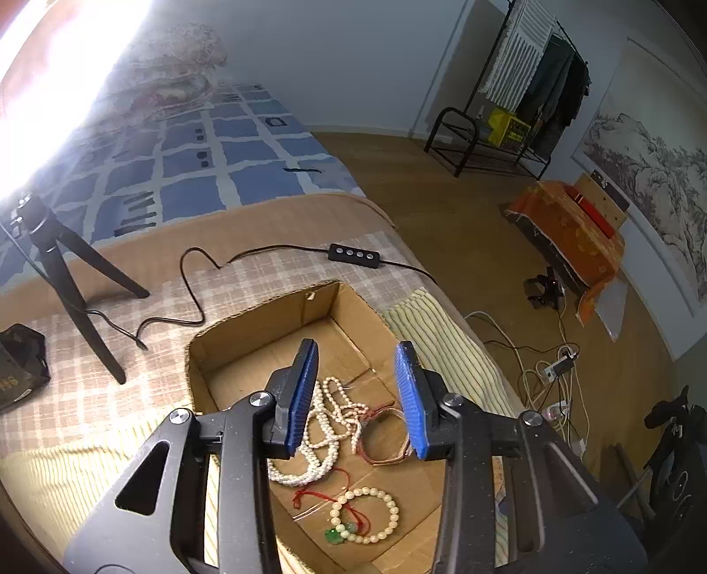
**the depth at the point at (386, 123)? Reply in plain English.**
Seen from the camera, the point at (386, 123) lies at a depth of 164.9 cm.

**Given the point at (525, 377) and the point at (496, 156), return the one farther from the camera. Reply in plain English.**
Of the point at (525, 377) and the point at (496, 156), the more distant from the viewpoint is the point at (496, 156).

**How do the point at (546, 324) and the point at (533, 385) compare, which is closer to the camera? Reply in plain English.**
Between the point at (546, 324) and the point at (533, 385), the one closer to the camera is the point at (533, 385).

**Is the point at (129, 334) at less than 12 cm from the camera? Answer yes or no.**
no

